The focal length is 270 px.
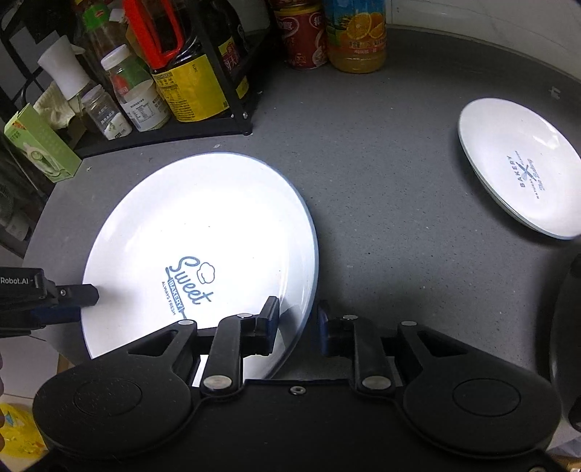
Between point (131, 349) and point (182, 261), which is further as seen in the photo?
point (182, 261)

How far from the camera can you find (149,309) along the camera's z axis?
0.556 ft

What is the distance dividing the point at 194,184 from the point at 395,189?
0.532ft

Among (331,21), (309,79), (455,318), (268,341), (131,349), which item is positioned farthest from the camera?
(309,79)

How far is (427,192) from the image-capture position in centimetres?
20.8

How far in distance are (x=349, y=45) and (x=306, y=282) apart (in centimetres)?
28.6

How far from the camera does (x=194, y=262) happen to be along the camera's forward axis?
0.181 metres

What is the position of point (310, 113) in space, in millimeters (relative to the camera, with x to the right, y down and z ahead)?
(11, -136, 271)

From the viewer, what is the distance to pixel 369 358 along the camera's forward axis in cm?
6.6

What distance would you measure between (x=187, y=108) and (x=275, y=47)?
0.179 m

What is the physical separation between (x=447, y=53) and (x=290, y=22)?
0.233 m

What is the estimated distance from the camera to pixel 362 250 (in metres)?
0.196

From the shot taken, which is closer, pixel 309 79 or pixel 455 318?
pixel 455 318

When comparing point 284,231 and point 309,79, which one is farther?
point 309,79

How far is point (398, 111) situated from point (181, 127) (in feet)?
0.801

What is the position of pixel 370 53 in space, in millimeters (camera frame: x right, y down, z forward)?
(86, -227, 265)

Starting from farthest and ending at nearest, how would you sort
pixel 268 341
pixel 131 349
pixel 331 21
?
pixel 331 21
pixel 268 341
pixel 131 349

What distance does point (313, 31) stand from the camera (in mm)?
265

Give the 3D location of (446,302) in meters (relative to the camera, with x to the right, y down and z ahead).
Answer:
(0.105, 0.046, 0.168)

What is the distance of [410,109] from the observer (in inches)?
10.03

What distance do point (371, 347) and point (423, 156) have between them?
0.210m

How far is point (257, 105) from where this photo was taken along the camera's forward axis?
0.957ft

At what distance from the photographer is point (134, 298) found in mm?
170
